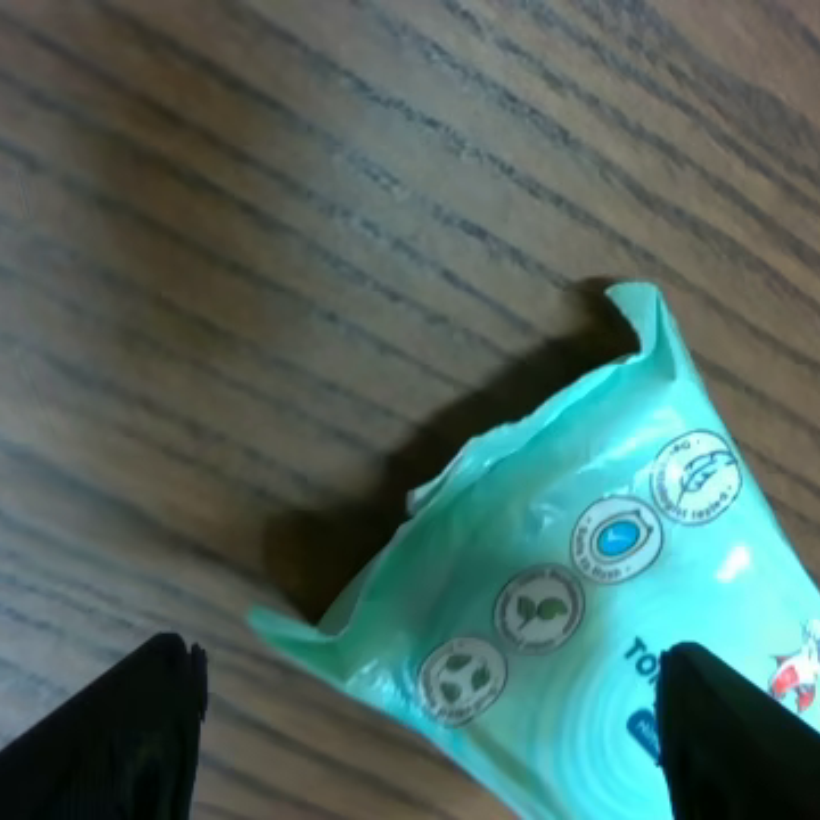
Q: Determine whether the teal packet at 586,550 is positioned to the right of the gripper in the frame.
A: yep
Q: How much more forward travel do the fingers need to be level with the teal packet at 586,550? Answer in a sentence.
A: The approach-axis offset between the TCP and the teal packet at 586,550 is 0.9in.
